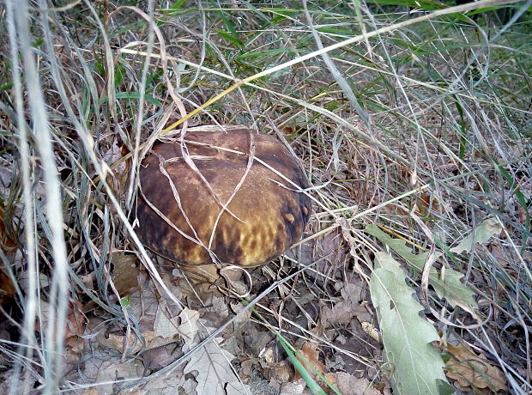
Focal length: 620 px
**Question:** How far back from the lens is the bolete mushroom at column 208, row 191, in cm? Digits only.
**Answer:** 36.1

**Question:** How far back from the lens is the dry brown leaf at column 474, row 369, in cm? Digits only.
**Answer:** 40.8

**Question:** How far back from the lens is point column 252, row 226, in cm? Digits only.
**Answer:** 35.9

**Question:** How far back from the lens is the green leaf at column 435, row 277, in cm? Digits only.
**Answer:** 40.5

**Question:** How far back from the lens is point column 350, row 312, in cm? Digits only.
**Answer:** 44.5

